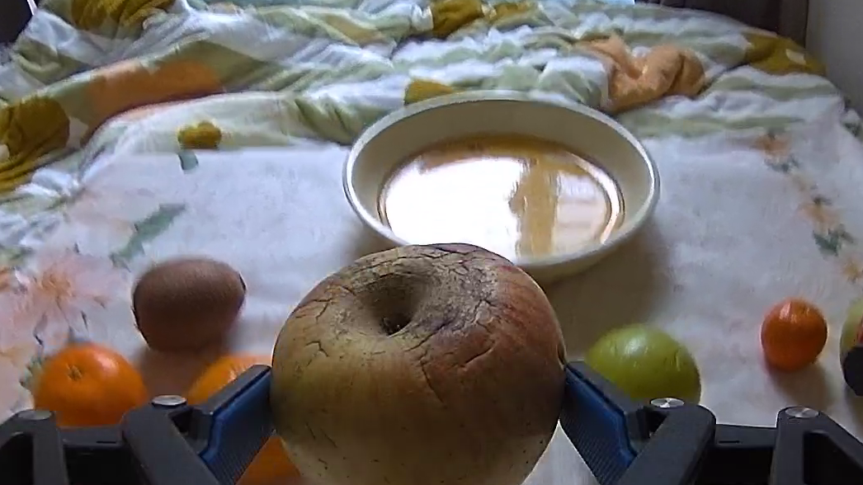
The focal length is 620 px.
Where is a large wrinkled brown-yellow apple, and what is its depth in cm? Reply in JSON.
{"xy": [417, 385], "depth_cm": 11.3}
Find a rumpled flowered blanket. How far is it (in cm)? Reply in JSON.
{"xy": [255, 55], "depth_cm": 98.1}
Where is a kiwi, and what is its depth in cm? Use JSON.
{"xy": [189, 303], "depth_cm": 30.1}
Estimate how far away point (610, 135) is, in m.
0.413
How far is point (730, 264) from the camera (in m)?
0.342
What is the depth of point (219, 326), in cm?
31.1
